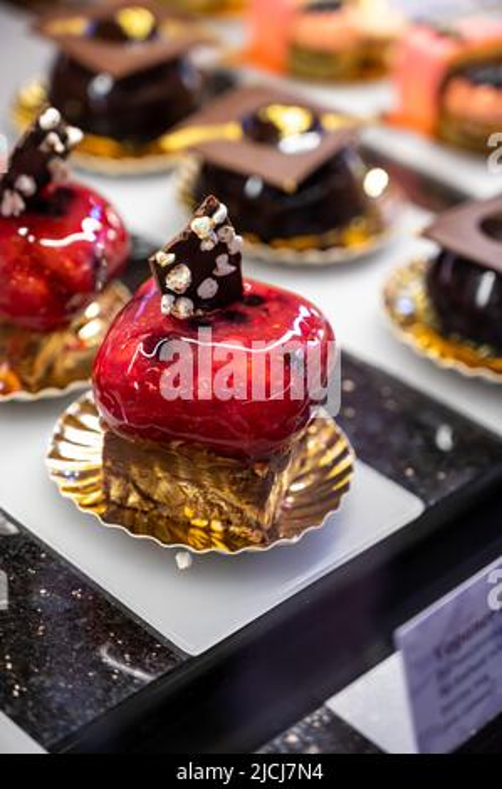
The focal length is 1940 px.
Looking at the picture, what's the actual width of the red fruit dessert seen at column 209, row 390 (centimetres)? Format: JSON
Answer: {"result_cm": 6.1}
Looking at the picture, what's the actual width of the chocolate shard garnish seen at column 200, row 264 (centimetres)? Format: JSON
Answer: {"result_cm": 2.4}
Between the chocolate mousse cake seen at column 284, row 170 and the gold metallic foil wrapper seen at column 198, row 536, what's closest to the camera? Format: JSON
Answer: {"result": "gold metallic foil wrapper"}
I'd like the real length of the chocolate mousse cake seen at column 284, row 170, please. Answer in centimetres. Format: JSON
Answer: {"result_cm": 7.6}
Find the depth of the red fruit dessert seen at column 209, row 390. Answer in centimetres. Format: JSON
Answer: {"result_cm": 52.0}
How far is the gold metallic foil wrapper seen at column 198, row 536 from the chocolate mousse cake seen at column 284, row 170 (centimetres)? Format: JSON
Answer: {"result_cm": 17.5}
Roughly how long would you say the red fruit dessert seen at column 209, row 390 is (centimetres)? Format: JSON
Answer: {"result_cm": 9.1}
